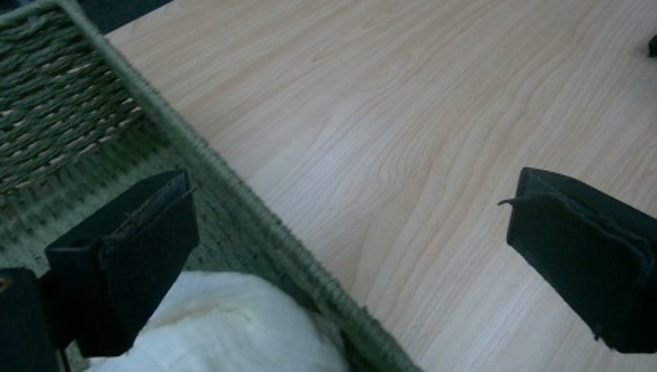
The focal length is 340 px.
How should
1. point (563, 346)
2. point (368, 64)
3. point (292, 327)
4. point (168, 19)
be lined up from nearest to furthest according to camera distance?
1. point (292, 327)
2. point (563, 346)
3. point (368, 64)
4. point (168, 19)

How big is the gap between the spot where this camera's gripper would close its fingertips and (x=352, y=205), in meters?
0.156

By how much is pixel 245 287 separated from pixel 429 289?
5.10 inches

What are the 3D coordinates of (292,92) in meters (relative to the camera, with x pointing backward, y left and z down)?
(-0.323, 0.033, -0.089)

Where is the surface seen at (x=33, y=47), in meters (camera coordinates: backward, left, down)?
(-0.206, 0.181, -0.085)

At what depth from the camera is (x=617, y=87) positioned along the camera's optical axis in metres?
0.338

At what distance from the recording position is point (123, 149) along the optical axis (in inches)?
11.09

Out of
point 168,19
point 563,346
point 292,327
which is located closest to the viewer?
point 292,327

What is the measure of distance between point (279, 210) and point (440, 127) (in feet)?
0.540

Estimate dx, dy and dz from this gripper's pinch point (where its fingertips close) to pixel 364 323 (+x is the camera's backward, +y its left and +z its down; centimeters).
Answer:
(-0.5, -0.3, 4.2)

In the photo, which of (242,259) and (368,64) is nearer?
(242,259)

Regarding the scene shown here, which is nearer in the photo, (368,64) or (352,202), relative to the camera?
(352,202)

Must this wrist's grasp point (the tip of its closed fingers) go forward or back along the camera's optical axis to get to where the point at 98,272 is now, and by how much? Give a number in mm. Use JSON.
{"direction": "back", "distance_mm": 56}

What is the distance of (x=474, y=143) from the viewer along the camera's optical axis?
0.300 meters

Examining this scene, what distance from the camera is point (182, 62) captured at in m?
0.338

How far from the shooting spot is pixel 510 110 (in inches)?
12.57

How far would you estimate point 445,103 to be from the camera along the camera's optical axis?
32.2 cm

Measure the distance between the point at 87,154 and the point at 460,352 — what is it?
0.323 metres

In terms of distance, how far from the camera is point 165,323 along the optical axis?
0.183m

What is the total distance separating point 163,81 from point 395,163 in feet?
0.777

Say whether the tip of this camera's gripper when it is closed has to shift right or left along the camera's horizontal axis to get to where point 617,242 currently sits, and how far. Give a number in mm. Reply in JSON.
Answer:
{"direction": "right", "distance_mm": 41}

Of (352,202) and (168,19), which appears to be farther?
(168,19)

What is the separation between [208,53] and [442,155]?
25.4 centimetres

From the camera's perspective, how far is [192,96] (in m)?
0.317

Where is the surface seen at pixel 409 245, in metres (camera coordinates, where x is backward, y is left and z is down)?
(-0.253, -0.063, 0.046)

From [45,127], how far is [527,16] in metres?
0.492

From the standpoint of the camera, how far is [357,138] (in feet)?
0.981
